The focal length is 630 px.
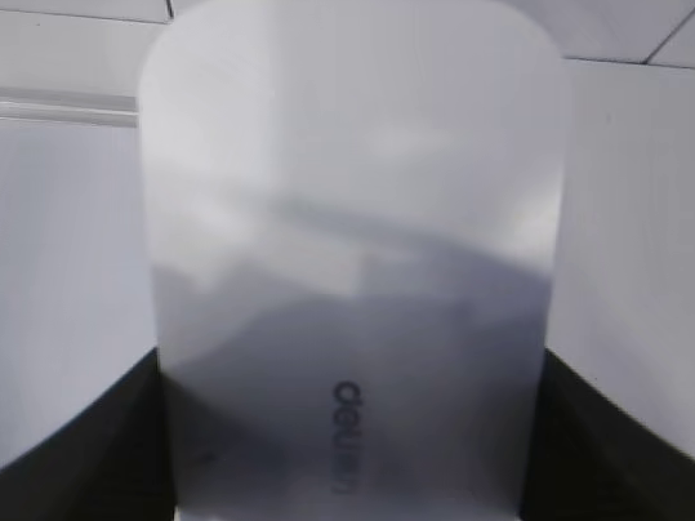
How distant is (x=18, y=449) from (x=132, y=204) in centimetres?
17.8

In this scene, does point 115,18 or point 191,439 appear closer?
point 191,439

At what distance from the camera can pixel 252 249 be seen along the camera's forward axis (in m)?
0.093

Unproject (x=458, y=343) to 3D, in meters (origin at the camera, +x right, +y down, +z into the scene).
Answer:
(0.017, 0.013, 0.098)

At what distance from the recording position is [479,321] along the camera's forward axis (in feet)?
0.317

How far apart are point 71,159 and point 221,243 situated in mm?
427

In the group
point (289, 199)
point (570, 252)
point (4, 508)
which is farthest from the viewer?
point (570, 252)

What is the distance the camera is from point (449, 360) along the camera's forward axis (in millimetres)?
99

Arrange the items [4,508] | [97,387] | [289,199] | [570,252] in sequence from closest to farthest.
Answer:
[4,508] < [289,199] < [97,387] < [570,252]

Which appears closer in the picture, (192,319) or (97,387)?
(192,319)

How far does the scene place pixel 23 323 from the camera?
1.419ft

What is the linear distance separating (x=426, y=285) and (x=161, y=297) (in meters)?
0.040

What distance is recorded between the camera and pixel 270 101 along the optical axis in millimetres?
87

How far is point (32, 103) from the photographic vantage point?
0.482m

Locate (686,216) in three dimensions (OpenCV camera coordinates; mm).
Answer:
(268, -35, 501)

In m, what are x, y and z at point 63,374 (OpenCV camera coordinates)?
(-0.188, 0.075, 0.424)

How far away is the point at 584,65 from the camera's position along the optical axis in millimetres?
533

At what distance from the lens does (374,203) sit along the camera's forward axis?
0.091m

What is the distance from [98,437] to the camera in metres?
0.085

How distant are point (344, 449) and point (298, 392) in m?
0.013

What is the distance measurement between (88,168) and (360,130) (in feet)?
1.414

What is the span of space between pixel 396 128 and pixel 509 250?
25 mm

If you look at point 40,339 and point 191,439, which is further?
point 40,339
